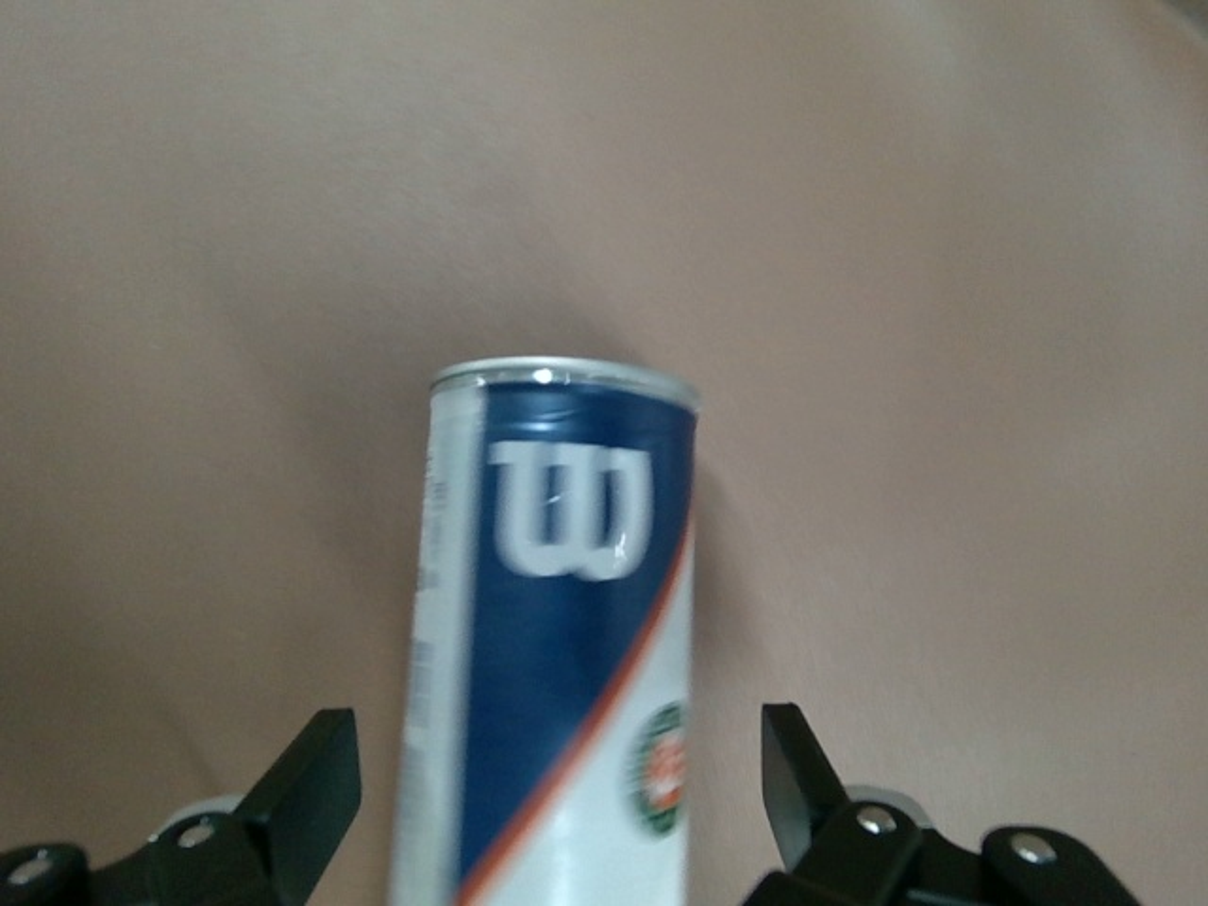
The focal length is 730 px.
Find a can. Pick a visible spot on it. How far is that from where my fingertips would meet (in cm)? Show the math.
Where the fingertips would meet: pixel (560, 721), depth ≈ 16.4 cm
Can: pixel (552, 652), depth ≈ 15.2 cm
Forward = object depth - fingertip depth = 15.2 - 16.4 = -1.2 cm
Right of the fingertips ≈ -0.1 cm
Down from the fingertips ≈ -1.9 cm
Straight-line distance = sqrt(forward^2 + right^2 + down^2) = sqrt((-1.2)^2 + (-0.1)^2 + (-1.9)^2) = 2.2 cm
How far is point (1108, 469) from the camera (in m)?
0.235
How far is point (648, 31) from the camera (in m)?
0.263
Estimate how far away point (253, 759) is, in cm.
24.0
